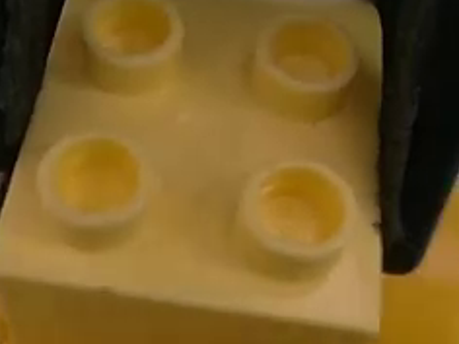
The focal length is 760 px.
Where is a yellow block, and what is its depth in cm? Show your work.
Pixel: (189, 236)
Edges: (18, 157), (375, 202)
Size in pixels = sqrt((375 - 18)^2 + (202 - 157)^2) = 360 px
Physical size ≈ 3.4 cm
Distance from the camera = focal length * physical size / size in pixels = 760 * 3.4 / 360 = 7.2 cm
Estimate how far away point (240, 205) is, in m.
0.07
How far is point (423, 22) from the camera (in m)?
0.06
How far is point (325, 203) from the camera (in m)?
0.07
